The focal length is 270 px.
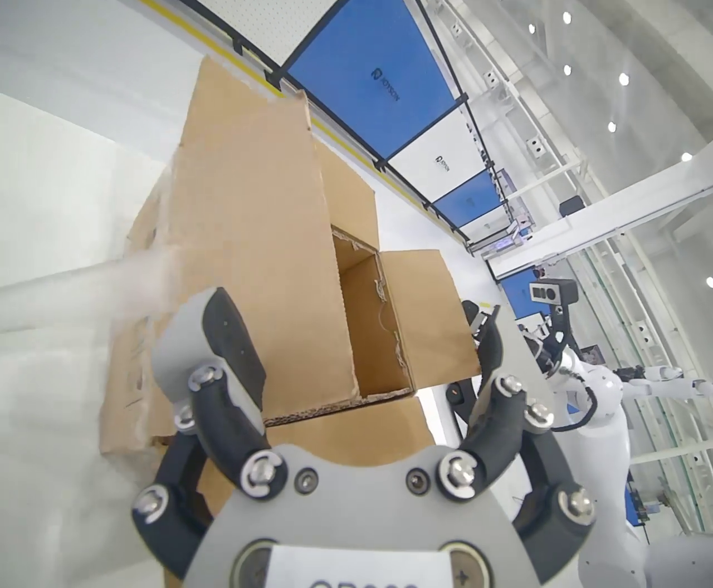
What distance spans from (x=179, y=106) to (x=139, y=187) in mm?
1311

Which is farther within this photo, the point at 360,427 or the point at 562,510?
the point at 360,427

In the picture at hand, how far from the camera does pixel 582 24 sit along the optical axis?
3948mm

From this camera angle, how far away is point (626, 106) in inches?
162.63

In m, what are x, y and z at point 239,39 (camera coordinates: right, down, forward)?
(-0.807, -1.674, 1.628)

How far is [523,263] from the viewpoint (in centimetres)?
524.6

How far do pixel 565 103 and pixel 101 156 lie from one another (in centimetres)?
792.9

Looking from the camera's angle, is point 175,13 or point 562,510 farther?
point 175,13

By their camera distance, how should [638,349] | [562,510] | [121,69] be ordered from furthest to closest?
[638,349] → [121,69] → [562,510]

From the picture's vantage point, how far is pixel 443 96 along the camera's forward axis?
2398 mm

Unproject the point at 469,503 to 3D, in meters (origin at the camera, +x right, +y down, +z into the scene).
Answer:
(0.023, 0.045, 0.055)

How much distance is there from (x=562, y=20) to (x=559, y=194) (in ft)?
10.60

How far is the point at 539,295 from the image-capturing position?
1.364 feet

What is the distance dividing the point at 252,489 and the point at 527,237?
628.6cm

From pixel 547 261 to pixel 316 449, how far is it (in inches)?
245.22

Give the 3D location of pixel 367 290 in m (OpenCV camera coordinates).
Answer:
(0.010, -0.006, 0.451)

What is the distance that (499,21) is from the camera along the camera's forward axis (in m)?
5.06

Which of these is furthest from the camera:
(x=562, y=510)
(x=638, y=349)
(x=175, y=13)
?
(x=638, y=349)

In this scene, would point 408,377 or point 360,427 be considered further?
point 408,377

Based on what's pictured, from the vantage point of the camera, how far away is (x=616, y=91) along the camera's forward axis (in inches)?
163.71

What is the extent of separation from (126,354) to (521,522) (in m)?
0.26

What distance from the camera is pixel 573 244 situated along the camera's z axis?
4.70 metres

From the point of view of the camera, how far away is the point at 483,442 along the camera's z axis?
67mm
